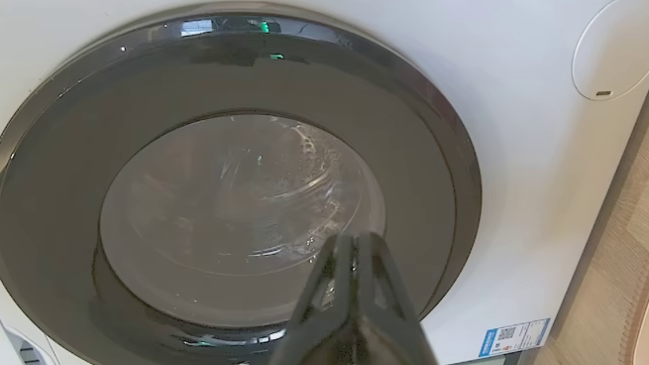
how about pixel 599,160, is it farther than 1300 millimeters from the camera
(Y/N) N
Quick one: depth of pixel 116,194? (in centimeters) Around 48.8 centimeters.
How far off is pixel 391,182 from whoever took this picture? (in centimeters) I'd say 50.4 centimeters.
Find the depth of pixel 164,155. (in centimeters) 47.9 centimeters from the camera.
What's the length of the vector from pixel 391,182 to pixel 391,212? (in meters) The distance is about 0.041 meters.
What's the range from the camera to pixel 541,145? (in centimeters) About 53.7 centimeters.
